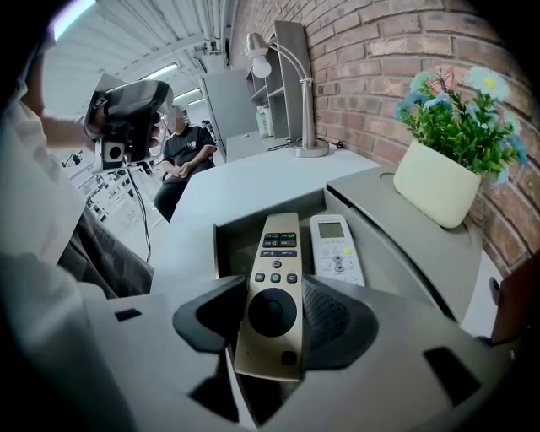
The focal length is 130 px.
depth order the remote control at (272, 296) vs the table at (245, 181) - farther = the table
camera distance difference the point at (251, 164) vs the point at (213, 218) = 0.184 m
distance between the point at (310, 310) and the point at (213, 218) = 0.224 m
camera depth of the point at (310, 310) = 0.086 m
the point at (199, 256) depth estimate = 0.177 m
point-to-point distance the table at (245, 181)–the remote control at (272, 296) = 0.290 m
